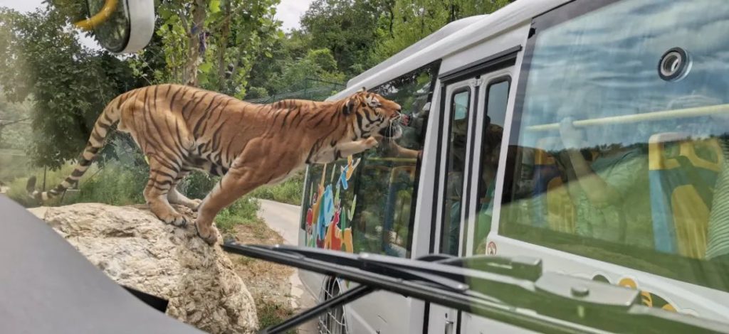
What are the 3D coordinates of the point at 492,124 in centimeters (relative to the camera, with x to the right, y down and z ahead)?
(51, -17, 211)

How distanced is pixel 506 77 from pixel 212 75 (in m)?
1.42

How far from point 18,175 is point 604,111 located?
1.75 metres

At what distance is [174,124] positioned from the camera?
2.29 metres

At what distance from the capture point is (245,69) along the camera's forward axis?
2752 millimetres

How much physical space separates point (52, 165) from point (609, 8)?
76.5 inches

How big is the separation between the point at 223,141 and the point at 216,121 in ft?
0.32

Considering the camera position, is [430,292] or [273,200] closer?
[430,292]

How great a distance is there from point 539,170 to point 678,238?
20.7 inches

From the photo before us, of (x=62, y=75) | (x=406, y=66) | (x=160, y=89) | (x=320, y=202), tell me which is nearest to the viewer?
(x=62, y=75)

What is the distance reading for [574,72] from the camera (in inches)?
64.2

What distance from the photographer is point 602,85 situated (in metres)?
1.56

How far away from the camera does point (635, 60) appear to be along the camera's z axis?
4.84 ft

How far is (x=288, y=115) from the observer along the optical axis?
2377mm

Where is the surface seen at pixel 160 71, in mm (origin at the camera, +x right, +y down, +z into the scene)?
(-882, -414, 2264)

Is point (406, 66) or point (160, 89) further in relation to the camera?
point (406, 66)

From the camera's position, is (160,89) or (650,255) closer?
(650,255)

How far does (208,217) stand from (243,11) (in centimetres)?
105

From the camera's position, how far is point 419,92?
2557mm

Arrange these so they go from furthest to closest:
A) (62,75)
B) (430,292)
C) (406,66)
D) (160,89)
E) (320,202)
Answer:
(320,202), (406,66), (160,89), (62,75), (430,292)

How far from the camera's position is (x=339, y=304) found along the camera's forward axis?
4.10 ft

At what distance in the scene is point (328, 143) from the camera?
244 cm

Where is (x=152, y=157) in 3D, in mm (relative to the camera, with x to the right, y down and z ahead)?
(-930, -42, 2299)
